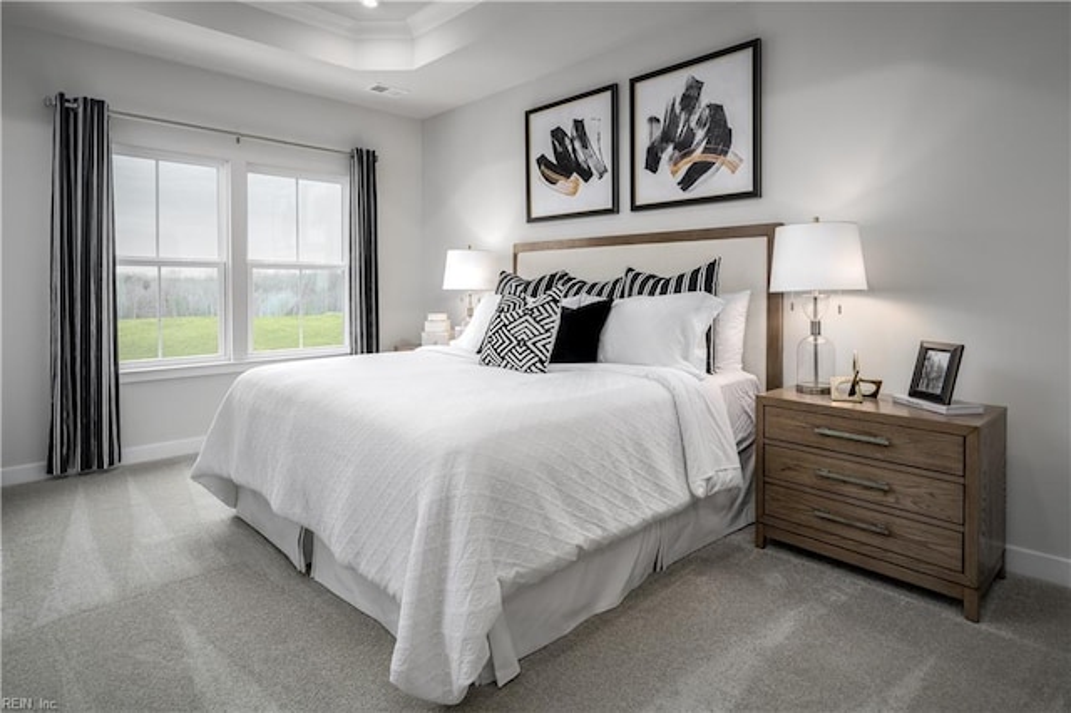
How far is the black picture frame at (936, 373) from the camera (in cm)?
235.0
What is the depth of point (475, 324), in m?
3.596
